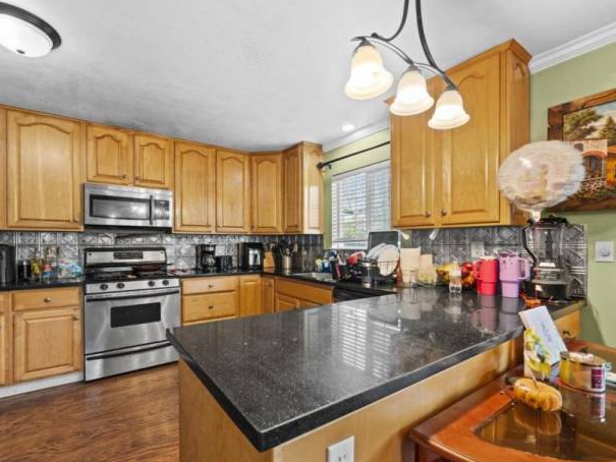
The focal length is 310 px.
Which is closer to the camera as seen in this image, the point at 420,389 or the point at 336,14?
the point at 420,389

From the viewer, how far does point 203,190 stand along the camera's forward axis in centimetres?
347

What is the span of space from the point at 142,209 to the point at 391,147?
2.40 m

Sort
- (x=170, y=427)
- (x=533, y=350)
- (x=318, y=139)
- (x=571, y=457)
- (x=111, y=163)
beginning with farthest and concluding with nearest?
1. (x=318, y=139)
2. (x=111, y=163)
3. (x=170, y=427)
4. (x=533, y=350)
5. (x=571, y=457)

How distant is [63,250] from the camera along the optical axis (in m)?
2.87

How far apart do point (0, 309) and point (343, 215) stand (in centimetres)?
305

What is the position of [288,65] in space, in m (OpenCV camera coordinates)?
(-0.13, -1.06, 2.02)

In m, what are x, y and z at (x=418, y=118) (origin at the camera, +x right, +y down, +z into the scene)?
(0.78, -0.80, 2.29)

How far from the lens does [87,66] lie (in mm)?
1938

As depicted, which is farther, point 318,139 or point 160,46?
point 318,139

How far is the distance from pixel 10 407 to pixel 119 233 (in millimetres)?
1644

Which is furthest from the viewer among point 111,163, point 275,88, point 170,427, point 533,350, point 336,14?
point 111,163

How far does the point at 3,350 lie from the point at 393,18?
3.38m

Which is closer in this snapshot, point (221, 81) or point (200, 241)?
point (221, 81)

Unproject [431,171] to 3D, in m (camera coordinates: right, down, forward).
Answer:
(0.84, -0.41, 2.22)

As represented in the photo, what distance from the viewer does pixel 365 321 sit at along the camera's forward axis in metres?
1.21

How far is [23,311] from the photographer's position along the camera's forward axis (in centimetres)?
227

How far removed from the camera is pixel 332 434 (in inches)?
24.8

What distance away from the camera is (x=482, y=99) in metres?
1.97

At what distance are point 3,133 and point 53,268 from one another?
1.18 metres

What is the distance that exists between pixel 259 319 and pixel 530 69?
225 cm

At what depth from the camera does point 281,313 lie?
129 centimetres

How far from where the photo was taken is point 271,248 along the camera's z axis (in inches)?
155
